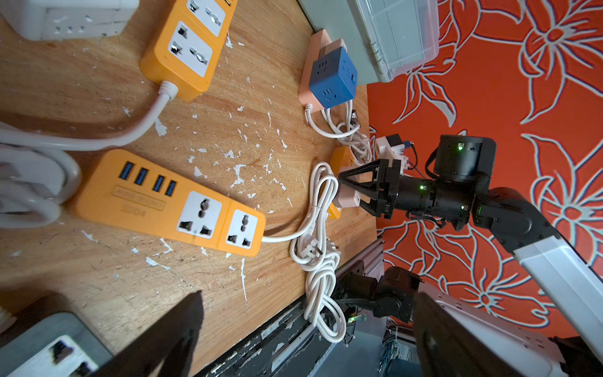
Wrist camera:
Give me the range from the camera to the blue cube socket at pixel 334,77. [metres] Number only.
0.328
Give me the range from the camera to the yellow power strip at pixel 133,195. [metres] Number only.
0.161
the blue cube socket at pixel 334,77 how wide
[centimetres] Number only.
8.3
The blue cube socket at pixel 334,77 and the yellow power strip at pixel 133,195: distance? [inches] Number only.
11.5
